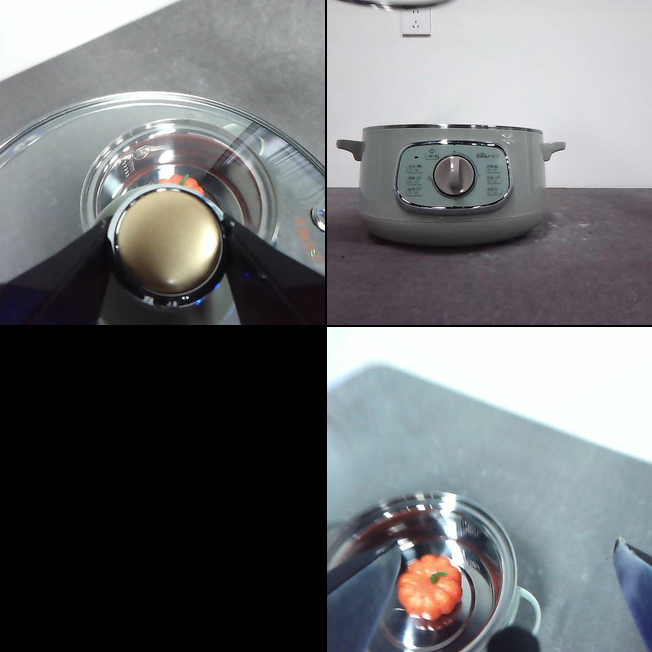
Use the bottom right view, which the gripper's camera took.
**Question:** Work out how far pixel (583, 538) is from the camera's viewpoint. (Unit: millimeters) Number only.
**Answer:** 552

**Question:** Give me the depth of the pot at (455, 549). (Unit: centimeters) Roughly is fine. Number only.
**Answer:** 47

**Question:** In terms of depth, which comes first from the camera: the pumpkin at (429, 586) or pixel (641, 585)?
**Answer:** pixel (641, 585)

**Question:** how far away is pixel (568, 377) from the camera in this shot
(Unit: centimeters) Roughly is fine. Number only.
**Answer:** 65

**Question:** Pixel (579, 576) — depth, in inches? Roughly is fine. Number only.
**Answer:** 20

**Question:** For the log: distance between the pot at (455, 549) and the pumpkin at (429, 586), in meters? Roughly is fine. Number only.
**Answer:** 0.10

